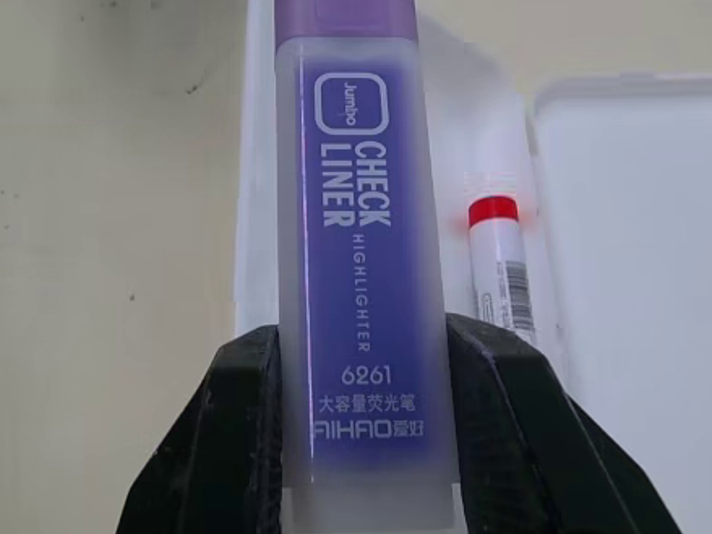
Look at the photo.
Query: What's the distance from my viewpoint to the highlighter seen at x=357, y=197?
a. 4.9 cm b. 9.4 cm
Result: b. 9.4 cm
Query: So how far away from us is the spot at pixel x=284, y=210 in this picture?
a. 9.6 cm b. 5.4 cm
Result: a. 9.6 cm
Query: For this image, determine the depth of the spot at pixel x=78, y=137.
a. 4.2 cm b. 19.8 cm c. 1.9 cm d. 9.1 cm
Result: b. 19.8 cm
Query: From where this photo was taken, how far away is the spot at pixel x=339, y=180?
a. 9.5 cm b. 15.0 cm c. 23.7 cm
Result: a. 9.5 cm
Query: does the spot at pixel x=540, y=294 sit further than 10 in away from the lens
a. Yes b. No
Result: b. No
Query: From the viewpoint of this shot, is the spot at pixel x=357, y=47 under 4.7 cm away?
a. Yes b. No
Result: b. No
